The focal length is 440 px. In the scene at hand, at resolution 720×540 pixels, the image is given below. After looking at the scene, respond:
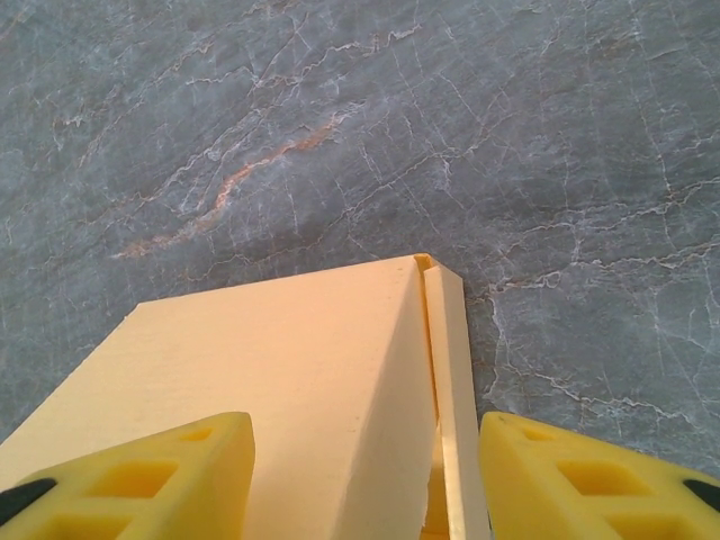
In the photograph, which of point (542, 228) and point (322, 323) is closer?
point (322, 323)

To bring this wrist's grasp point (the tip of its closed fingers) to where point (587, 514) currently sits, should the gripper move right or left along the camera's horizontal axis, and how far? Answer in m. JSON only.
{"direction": "right", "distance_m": 0.028}

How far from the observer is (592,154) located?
0.165 metres

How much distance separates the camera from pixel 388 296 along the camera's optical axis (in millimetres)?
144

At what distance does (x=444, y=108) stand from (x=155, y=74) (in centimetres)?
20.3

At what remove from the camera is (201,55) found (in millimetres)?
267

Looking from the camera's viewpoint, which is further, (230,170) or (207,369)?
(230,170)

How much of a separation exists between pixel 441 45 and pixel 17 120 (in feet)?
1.176

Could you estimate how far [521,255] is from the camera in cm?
17.3

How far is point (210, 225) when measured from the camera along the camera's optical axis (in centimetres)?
24.9

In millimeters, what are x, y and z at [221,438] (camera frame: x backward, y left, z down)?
(-78, 26, 31)

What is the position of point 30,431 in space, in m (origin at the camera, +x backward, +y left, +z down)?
(-0.168, 0.128, 0.064)

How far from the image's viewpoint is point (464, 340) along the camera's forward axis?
0.167 m

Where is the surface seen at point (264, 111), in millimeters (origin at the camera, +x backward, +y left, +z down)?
(-240, 55, -85)

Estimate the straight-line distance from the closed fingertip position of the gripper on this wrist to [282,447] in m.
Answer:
0.032

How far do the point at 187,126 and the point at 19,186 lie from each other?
186 mm

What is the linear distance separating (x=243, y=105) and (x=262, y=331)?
0.149 metres

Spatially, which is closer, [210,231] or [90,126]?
[210,231]

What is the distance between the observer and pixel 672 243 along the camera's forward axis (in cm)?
15.1

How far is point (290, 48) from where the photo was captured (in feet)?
0.776

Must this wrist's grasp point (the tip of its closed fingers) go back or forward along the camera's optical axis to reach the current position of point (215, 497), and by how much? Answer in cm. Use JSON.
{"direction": "back", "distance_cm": 2.0}

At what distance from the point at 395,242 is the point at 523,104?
78 millimetres

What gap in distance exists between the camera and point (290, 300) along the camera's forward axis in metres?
0.165

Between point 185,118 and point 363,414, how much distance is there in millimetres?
230

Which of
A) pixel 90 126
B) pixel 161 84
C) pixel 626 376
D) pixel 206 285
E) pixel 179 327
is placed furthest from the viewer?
pixel 90 126

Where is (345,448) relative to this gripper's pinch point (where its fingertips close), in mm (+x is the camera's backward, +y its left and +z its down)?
(-13, 5, 9)

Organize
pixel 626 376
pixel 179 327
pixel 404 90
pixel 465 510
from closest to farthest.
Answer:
1. pixel 465 510
2. pixel 626 376
3. pixel 179 327
4. pixel 404 90
